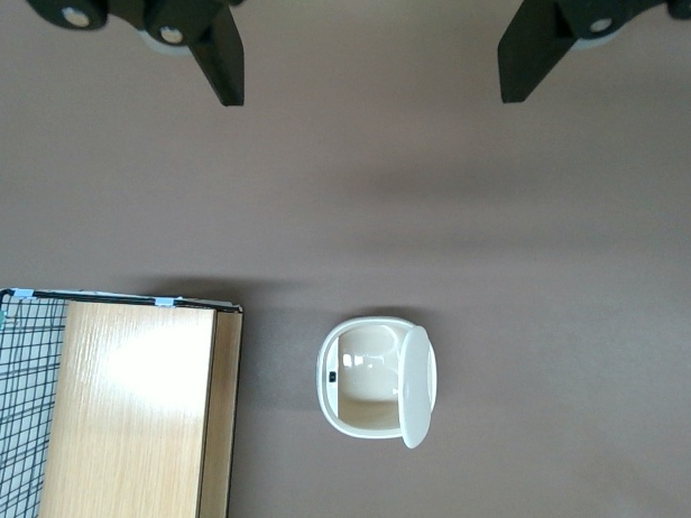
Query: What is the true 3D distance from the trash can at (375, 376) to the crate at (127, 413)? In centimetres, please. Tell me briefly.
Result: That's roughly 31.1 cm.
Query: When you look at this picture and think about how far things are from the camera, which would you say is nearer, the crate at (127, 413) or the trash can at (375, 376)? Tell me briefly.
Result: The crate is the nearer one.
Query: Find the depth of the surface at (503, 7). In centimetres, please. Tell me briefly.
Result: Depth: 69.4 cm.
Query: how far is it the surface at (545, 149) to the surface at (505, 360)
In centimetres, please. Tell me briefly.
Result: The distance is about 32.6 cm.
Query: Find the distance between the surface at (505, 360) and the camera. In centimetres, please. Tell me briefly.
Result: Depth: 61.6 cm.
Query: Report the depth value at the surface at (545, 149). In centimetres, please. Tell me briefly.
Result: The surface at (545, 149) sits about 66.3 cm away.
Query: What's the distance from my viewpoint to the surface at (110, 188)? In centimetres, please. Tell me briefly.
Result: Estimated at 63.1 cm.
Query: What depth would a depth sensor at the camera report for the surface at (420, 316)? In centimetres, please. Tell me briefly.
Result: It's roughly 62.1 cm from the lens.
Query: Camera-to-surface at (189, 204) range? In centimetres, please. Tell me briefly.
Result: It's 63.2 cm away.
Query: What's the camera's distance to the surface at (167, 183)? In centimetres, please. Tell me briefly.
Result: Estimated at 63.5 cm.
